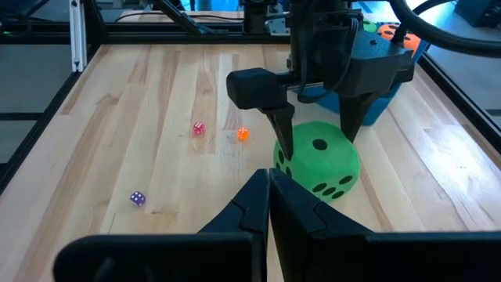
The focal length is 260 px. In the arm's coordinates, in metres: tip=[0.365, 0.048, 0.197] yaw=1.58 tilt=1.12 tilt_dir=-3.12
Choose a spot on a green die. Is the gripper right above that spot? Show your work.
Green die: at (322, 168)
Going straight down, the gripper lands: below the picture
Error right in the picture ≈ 0.065 m
Error up in the picture ≈ 0.101 m
Picture right, in the arm's axes = (cos(yaw), sin(yaw)) = (cos(1.58), sin(1.58)) = (-0.009, 1.000)
Picture up, in the arm's axes = (-sin(yaw), cos(yaw)) = (-1.000, -0.009)
Move = error right * picture right + error up * picture up = 0.065 * (-0.009, 1.000) + 0.101 * (-1.000, -0.009) = (-0.102, 0.064) m
Target = tip + move = (0.365, 0.048) + (-0.102, 0.064) = (0.263, 0.112) m
Distance to move = sqrt((-0.102)^2 + 0.064^2) = 0.120 m
Lined up (within 0.02 m)? 0.120 >= 0.02, so no
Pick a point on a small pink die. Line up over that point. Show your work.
Small pink die: at (199, 128)
Going straight down, the gripper lands: below the picture
Error right in the picture ≈ -0.094 m
Error up in the picture ≈ 0.231 m
Picture right, in the arm's axes = (cos(yaw), sin(yaw)) = (cos(1.58), sin(1.58)) = (-0.009, 1.000)
Picture up, in the arm's axes = (-sin(yaw), cos(yaw)) = (-1.000, -0.009)
Move = error right * picture right + error up * picture up = -0.094 * (-0.009, 1.000) + 0.231 * (-1.000, -0.009) = (-0.230, -0.096) m
Target = tip + move = (0.365, 0.048) + (-0.230, -0.096) = (0.135, -0.048) m
Distance to move = sqrt((-0.230)^2 + (-0.096)^2) = 0.249 m
Lined up already (within 0.02 m)? 0.249 >= 0.02, so no
